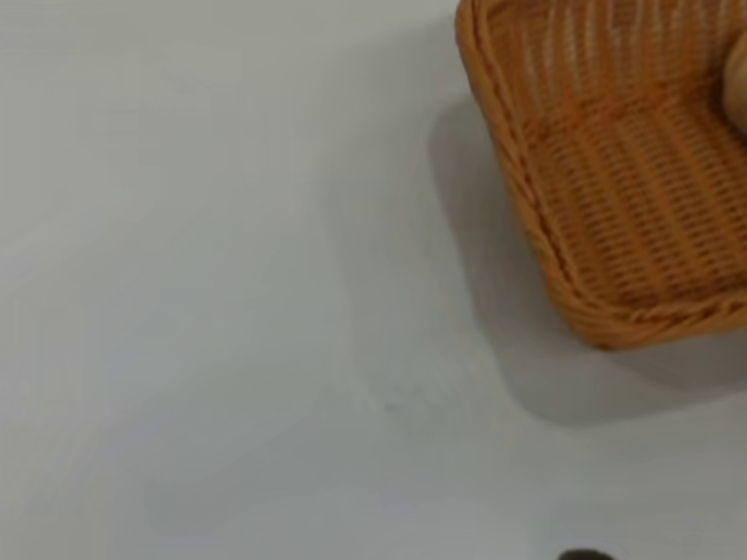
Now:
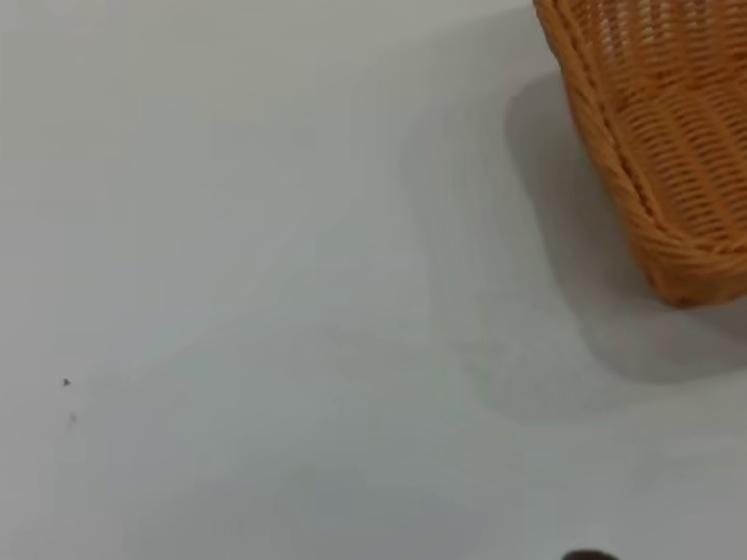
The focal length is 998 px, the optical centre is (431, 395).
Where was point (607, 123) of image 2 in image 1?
[527, 178]
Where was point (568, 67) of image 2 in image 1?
[491, 120]
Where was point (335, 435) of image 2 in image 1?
[254, 482]
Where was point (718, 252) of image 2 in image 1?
[634, 320]
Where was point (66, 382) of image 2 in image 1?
out of view
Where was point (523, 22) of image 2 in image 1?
[448, 40]
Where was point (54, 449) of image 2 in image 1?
out of view
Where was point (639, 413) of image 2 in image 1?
[557, 458]
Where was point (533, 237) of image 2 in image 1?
[455, 271]
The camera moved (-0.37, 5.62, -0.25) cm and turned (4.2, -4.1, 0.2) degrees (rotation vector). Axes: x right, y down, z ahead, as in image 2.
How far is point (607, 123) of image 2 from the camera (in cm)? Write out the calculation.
Match in image 1: (527, 178)
Lens distortion: small
Without the rotation = (527, 178) rotated by (-4.2, 4.1, -0.2) degrees = (597, 251)
Parallax in y = 251 - 123 = 128 px
Pixels from centre = 251 - 395 = -144 px
Depth = (focal length * move down - pixels from centre * move ahead) / parallax = (998 * 5.62 - (-144) * (-0.25)) / 128 = (5608.76 - 36) / 128 = 5572.76 / 128 = 43.5 cm
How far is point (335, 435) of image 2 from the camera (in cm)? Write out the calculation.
Match in image 1: (254, 482)
Lens distortion: small
Without the rotation = (254, 482) rotated by (-4.2, 4.1, -0.2) degrees = (326, 556)
Parallax in y = 556 - 435 = 121 px
Pixels from centre = 556 - 395 = 161 px
Depth = (focal length * move down - pixels from centre * move ahead) / parallax = (998 * 5.62 - 161 * (-0.25)) / 121 = (5608.76 - (-40.25)) / 121 = 5649.01 / 121 = 46.7 cm
